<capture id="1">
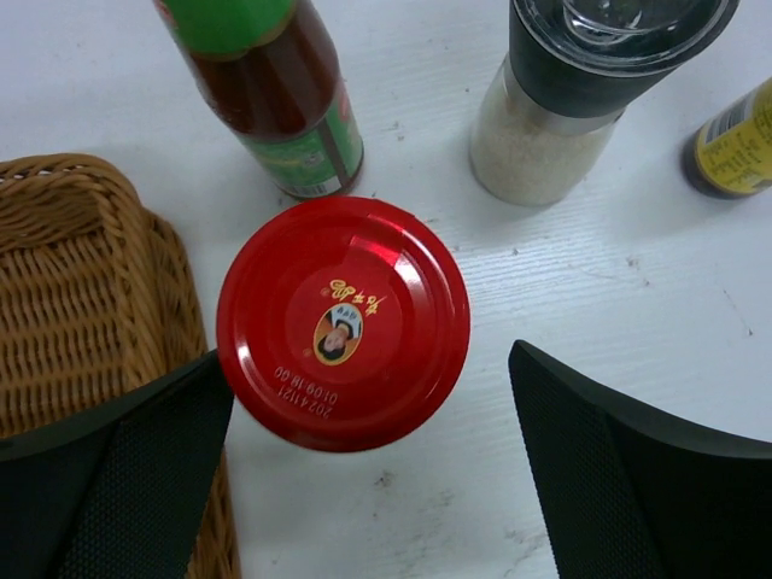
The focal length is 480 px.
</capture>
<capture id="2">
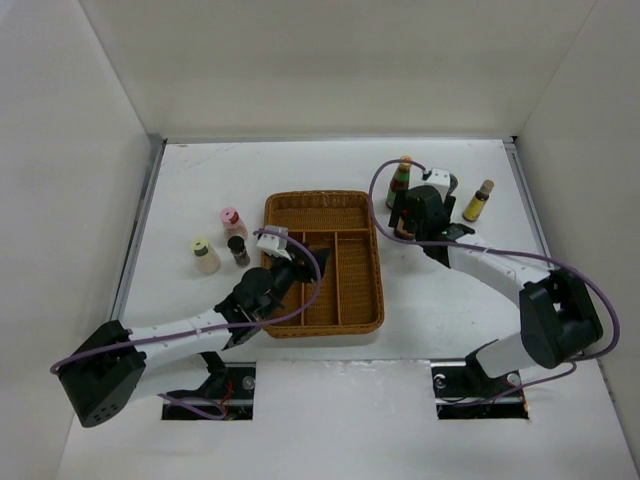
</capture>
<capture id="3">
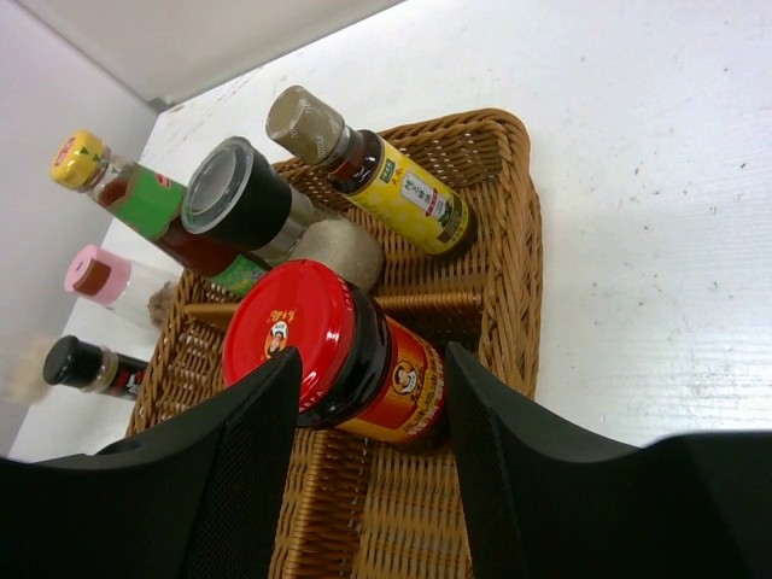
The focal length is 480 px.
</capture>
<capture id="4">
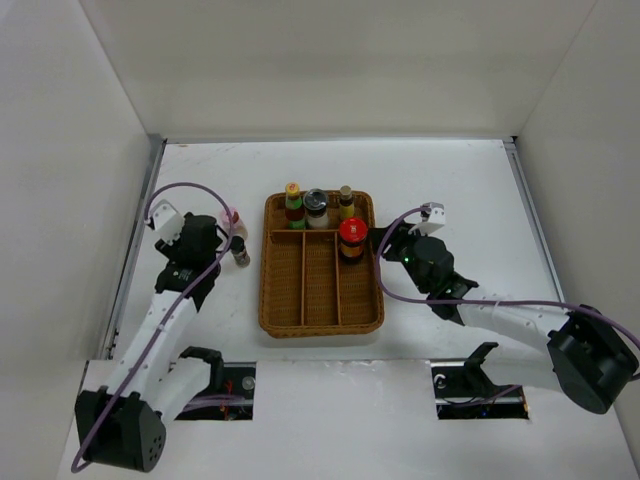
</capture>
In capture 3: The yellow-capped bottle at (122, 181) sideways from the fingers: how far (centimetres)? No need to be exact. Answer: 15 centimeters left
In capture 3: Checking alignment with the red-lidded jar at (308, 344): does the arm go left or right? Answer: left
